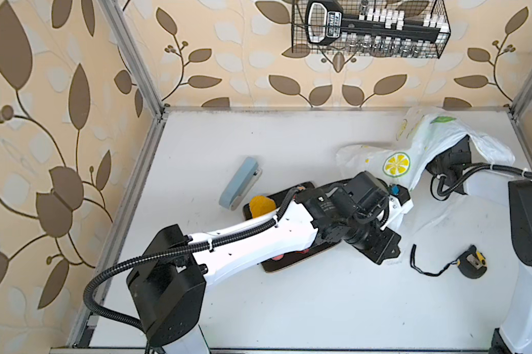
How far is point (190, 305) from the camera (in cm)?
43.3
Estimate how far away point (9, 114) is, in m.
0.682
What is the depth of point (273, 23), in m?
1.022
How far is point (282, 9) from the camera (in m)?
0.979
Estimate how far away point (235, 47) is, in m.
1.081
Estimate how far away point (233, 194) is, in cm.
97.3
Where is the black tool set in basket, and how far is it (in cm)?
(383, 29), 83.2 cm
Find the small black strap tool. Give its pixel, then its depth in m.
(471, 264), 0.877 m
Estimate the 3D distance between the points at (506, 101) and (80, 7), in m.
1.245
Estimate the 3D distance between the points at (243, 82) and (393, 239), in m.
0.732
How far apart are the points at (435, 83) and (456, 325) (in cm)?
69.3
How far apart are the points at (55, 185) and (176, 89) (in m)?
0.512
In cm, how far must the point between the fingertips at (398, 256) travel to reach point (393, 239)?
11.1
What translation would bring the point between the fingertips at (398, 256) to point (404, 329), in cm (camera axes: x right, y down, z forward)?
2.9, 17.9, 6.8
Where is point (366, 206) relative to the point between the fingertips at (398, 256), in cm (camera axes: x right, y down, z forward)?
-8.2, -12.1, -12.9
